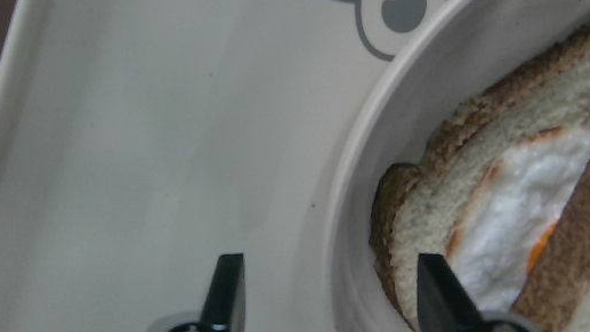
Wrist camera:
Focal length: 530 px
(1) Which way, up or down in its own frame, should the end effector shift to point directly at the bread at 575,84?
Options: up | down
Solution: up
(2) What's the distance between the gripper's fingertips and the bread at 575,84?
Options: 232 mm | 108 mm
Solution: 108 mm
